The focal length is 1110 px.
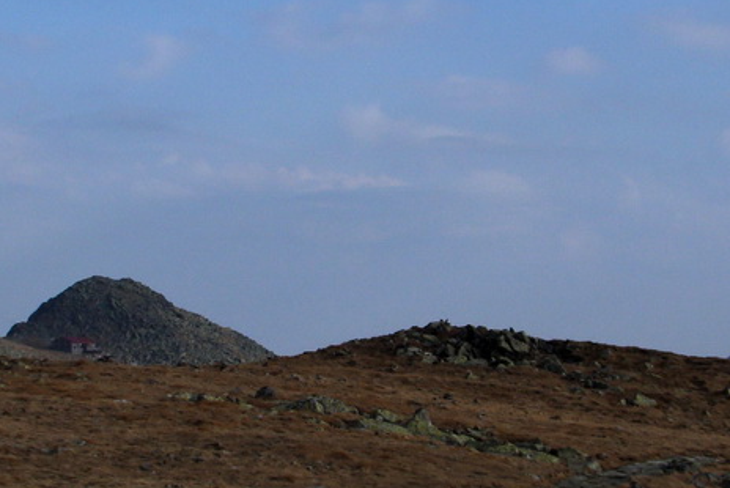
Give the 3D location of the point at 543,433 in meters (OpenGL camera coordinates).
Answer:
(6.60, -7.02, -40.77)

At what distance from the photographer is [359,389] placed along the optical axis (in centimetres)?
4665

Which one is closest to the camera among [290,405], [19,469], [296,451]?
[19,469]

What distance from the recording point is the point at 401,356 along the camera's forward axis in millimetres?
56170

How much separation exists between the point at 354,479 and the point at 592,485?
7.17m

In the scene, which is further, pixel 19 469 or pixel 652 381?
pixel 652 381

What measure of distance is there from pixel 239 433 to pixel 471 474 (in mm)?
7647

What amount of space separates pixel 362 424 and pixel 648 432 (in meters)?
12.8

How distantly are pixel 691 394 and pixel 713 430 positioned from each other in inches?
228

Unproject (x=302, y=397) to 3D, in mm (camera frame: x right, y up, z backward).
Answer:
(-2403, -5956, -42785)

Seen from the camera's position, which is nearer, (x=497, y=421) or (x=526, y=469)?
(x=526, y=469)

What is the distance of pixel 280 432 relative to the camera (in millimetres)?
35958

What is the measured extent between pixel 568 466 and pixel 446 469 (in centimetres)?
538

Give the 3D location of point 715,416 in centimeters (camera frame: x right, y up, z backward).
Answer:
(1557, -769, -4910)

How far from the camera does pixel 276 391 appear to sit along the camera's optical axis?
43.7 m

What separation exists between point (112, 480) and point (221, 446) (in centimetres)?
591

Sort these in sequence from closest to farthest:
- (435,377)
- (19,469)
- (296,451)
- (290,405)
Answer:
(19,469), (296,451), (290,405), (435,377)

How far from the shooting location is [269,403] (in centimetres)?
4138

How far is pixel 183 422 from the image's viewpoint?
36634 millimetres

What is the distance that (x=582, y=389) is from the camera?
52.3 metres

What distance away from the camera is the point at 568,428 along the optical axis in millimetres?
42763

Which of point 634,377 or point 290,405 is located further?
point 634,377

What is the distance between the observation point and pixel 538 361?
57.1m
